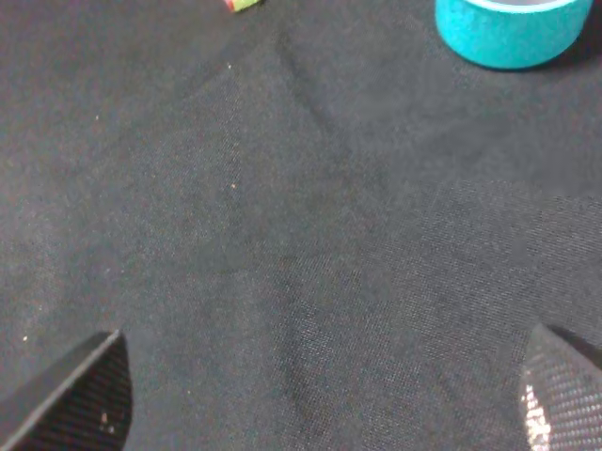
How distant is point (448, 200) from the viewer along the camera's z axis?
369 mm

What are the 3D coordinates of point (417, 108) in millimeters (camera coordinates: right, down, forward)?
(81, -79, 400)

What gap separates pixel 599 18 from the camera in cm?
41.0

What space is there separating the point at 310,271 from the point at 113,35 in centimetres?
26.5

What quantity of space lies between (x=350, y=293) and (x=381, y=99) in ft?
0.476

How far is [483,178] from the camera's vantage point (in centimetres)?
37.2

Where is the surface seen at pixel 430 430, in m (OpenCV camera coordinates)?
(0.071, 0.114, 0.315)

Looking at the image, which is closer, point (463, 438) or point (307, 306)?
point (463, 438)

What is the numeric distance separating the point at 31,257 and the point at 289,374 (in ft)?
0.647

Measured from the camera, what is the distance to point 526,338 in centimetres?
32.8

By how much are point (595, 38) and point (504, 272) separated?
189 millimetres

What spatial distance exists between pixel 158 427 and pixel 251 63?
10.42 inches

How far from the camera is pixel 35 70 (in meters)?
0.465

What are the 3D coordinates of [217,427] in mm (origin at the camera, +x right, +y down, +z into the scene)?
(-47, 118, 332)

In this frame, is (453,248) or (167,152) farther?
(167,152)

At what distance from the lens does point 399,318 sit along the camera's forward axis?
0.343 meters

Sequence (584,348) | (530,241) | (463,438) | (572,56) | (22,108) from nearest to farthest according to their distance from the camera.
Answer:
(584,348)
(463,438)
(530,241)
(572,56)
(22,108)

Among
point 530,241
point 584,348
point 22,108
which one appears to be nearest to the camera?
point 584,348

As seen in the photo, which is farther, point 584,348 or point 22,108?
point 22,108

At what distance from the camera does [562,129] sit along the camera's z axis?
0.378 m

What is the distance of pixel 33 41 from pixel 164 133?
15.8cm

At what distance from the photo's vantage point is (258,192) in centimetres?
39.1

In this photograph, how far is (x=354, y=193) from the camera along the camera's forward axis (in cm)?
38.1
